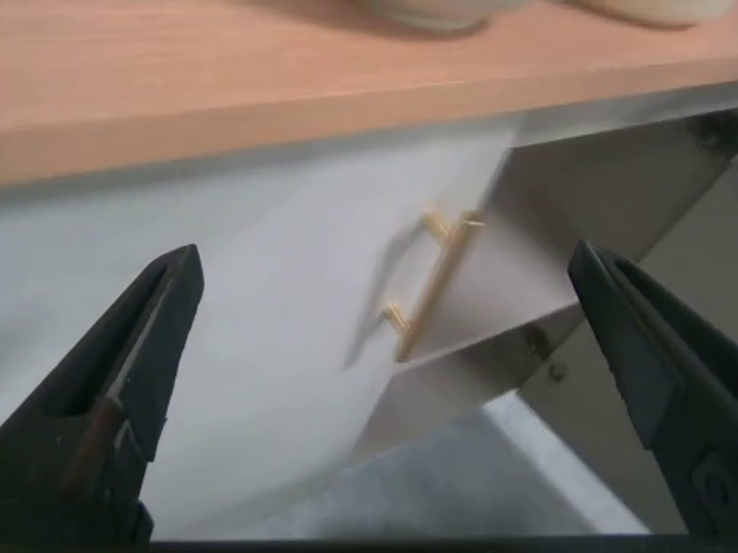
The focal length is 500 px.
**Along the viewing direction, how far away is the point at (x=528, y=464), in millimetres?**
1018 millimetres

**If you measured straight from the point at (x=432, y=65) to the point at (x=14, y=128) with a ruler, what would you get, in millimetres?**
147 millimetres

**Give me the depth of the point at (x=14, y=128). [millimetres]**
130 millimetres

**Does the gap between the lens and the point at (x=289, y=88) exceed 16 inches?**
no

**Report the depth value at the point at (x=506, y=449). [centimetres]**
102.8 centimetres

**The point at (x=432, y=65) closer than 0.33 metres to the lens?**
yes

